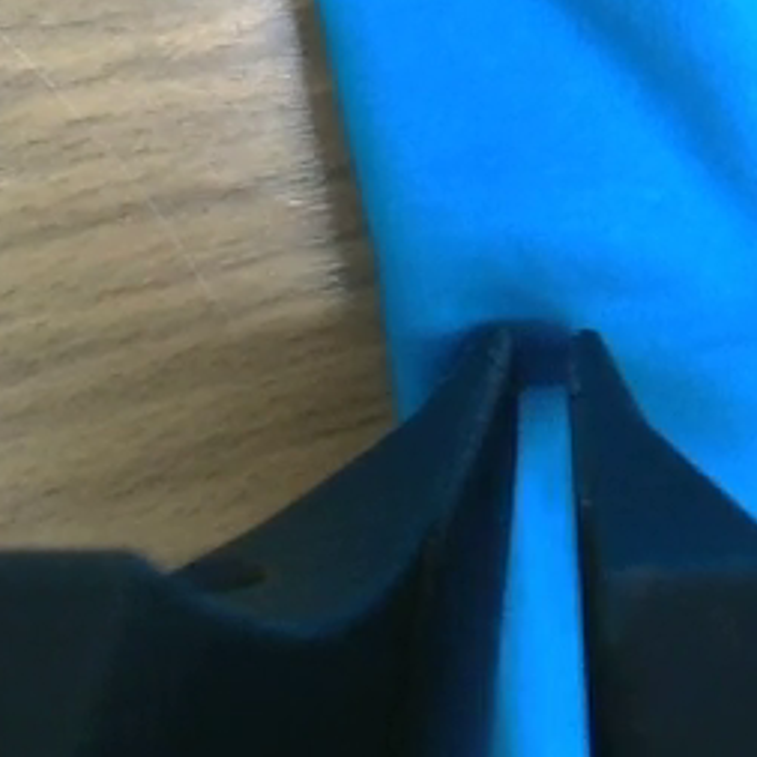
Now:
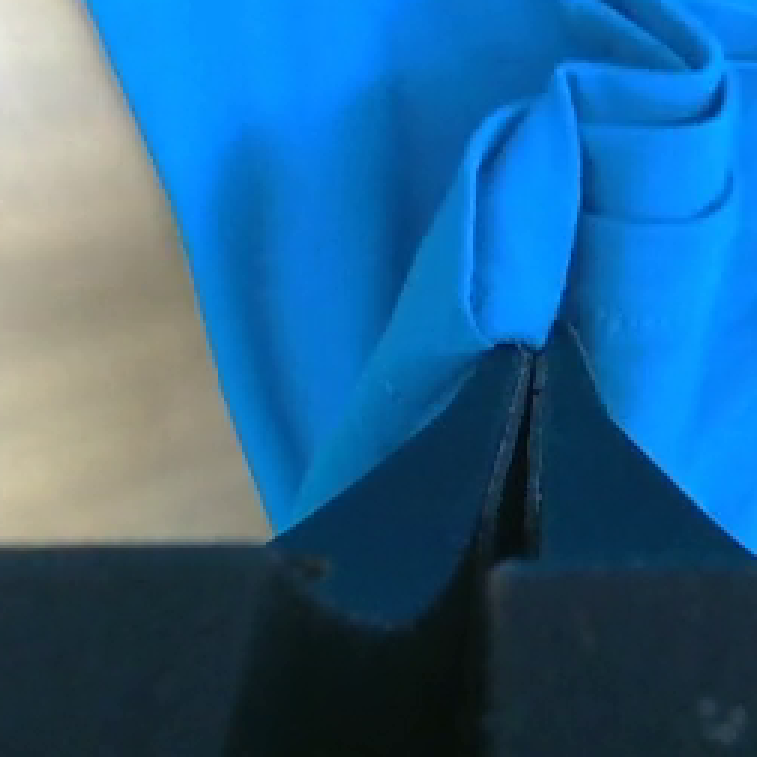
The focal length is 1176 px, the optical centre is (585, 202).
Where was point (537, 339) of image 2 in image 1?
on the gripper
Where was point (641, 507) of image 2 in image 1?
on the gripper
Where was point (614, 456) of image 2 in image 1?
on the gripper
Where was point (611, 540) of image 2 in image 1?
on the gripper
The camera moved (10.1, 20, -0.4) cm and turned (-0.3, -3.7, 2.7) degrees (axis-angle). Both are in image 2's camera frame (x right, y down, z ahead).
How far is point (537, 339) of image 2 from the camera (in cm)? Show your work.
Match in image 1: it moves with the camera, so can't triangulate
Depth by eye: about 13.9 cm
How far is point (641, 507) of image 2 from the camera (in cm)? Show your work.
Match in image 1: it moves with the camera, so can't triangulate
Depth by eye: about 8.7 cm
